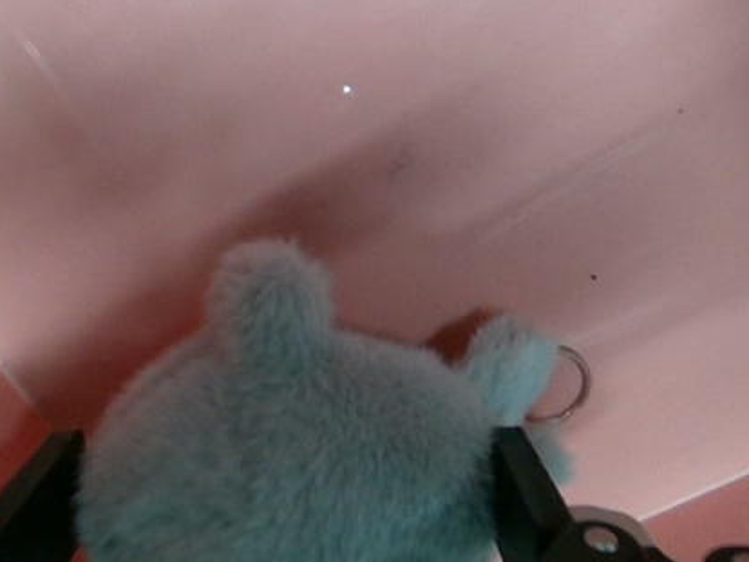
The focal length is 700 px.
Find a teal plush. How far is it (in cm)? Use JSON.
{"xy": [293, 476], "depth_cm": 12.8}
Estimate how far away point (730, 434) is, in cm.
19.3
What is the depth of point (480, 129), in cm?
16.3
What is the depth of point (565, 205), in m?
0.169
